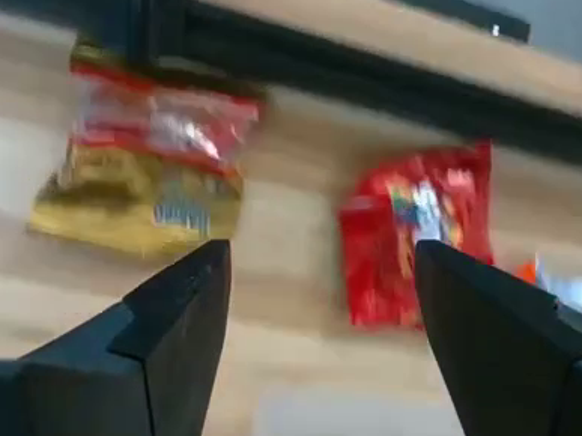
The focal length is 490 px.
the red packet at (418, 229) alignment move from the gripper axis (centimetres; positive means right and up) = [4, -3]
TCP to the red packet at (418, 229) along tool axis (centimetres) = 8
